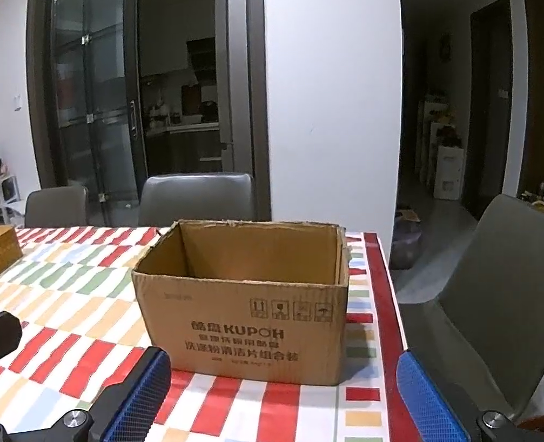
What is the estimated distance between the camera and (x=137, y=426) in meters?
0.08

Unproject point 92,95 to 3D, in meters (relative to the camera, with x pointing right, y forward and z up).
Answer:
(-1.069, 1.688, 0.771)

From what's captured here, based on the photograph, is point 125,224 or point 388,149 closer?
point 388,149

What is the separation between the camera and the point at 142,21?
3.32 m

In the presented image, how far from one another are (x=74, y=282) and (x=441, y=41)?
428.3cm

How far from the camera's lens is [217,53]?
162.5 cm

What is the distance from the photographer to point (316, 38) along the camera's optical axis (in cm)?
128.4

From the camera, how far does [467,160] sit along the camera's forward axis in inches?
119.31

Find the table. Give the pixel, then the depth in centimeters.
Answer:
(374, 371), 37.3 centimeters

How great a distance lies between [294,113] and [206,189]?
0.68m

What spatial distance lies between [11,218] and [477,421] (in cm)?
254.1

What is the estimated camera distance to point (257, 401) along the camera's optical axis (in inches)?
13.48

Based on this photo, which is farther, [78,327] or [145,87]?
[145,87]

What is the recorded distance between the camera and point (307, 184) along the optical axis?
5.057 feet

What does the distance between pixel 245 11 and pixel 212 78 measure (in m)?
2.44

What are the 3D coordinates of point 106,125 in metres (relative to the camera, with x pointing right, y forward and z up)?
(-0.975, 1.744, 0.583)

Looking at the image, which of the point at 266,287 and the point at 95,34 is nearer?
the point at 266,287

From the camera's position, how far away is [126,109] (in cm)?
168.4
